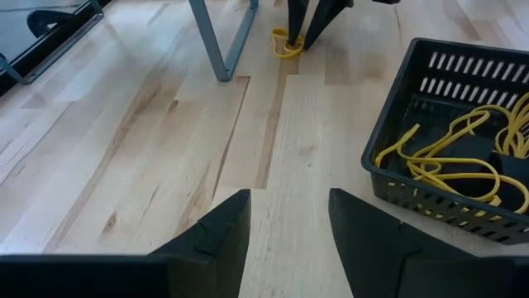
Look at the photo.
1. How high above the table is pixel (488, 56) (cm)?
Around 4.8 centimetres
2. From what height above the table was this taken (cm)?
Around 19.5 centimetres
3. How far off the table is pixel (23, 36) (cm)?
Around 2.0 centimetres
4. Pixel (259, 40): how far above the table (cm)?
Around 0.0 centimetres
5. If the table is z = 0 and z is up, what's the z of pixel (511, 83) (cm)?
Around 3.1 centimetres
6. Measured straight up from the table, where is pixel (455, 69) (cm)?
Around 3.4 centimetres
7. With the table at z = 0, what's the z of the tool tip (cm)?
Around 9.7 centimetres
